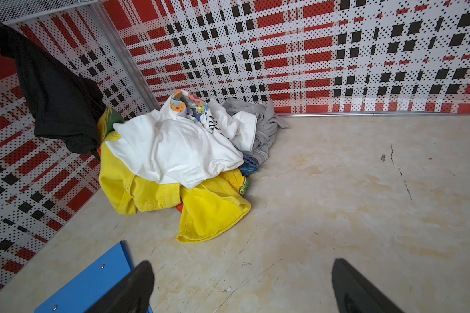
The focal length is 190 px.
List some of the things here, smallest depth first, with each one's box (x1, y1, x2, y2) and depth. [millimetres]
1. white shirt: [106, 96, 243, 188]; 367 mm
2. yellow shirt: [99, 142, 251, 243]; 380 mm
3. white shirt: [208, 99, 257, 152]; 451 mm
4. gray cloth: [223, 97, 288, 165]; 494 mm

